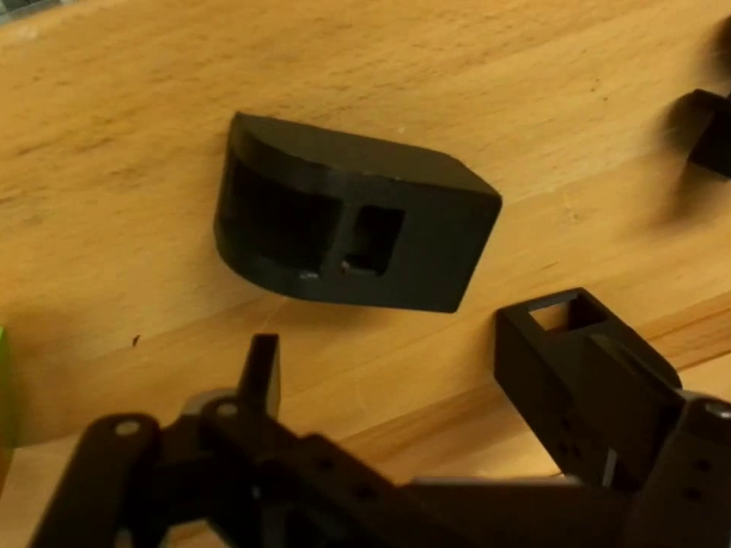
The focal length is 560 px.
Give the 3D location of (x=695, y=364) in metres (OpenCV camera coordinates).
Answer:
(0.184, 0.051, 0.326)

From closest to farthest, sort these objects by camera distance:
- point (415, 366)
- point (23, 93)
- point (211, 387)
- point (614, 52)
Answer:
point (23, 93) → point (614, 52) → point (211, 387) → point (415, 366)

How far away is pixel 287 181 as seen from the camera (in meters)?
0.157

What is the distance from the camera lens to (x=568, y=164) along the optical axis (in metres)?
0.231

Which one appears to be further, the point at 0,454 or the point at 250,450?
the point at 0,454

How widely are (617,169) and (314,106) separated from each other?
13.2cm

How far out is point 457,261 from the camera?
0.597 feet

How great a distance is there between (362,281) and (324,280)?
0.48 inches

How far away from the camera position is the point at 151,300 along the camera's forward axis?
20.8cm

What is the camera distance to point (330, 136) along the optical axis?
0.603ft

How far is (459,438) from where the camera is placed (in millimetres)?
301

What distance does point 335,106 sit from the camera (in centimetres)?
19.1

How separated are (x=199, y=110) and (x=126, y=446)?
0.116 meters

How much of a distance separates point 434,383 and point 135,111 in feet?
0.592

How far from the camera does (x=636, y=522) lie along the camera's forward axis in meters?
0.080

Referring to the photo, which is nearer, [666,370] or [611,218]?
[666,370]

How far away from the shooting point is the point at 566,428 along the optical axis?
0.732ft

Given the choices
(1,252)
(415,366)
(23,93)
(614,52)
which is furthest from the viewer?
(415,366)

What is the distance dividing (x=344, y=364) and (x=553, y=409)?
0.290ft

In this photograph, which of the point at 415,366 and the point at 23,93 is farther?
the point at 415,366

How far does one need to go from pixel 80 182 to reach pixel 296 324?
9.9cm

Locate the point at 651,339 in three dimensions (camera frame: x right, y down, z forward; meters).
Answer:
(0.149, 0.035, 0.304)

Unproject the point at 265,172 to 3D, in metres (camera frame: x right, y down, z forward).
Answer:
(-0.029, -0.029, 0.159)
